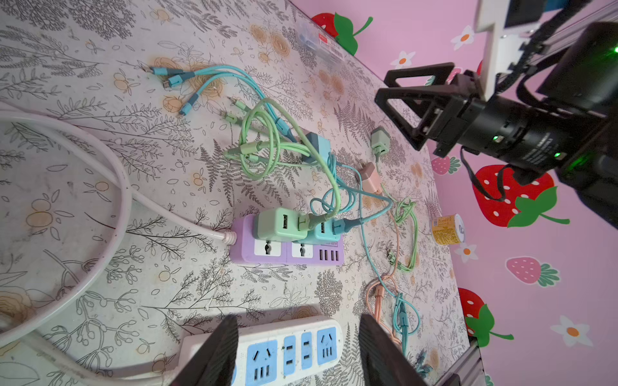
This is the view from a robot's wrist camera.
Q: am i right that the green adapter seen at (281, 222) is further from camera than the white power strip seen at (290, 351)
A: no
Q: am i right that the surface at (193, 372) is further from camera than the surface at (510, 364)
A: no
Q: am i right that the surface at (159, 288) is further from camera than the surface at (356, 142)
A: no
Q: am i right that the surface at (311, 251) is further from camera than the surface at (412, 252)
A: no
Q: What is the true 3D distance from the white power strip seen at (290, 351) to the green adapter seen at (281, 222)? Measure in cm.
A: Approximately 13.7 centimeters.
Q: The surface at (196, 75) is how far from the camera? Measure in cm.
A: Its depth is about 25.8 centimeters.
